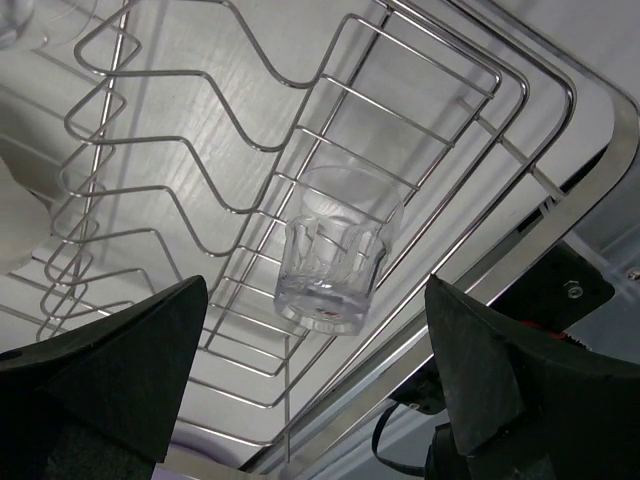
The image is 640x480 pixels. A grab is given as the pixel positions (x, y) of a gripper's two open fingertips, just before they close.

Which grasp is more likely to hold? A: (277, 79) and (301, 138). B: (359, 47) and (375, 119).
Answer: A

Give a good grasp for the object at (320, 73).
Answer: [[278, 140], [344, 56]]

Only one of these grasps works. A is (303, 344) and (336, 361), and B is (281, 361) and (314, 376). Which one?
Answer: B

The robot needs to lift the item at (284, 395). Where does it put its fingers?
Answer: [[285, 363], [310, 374]]

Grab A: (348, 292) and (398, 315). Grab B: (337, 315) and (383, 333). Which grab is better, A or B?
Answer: B

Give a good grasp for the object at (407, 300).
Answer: [[336, 313], [387, 333]]

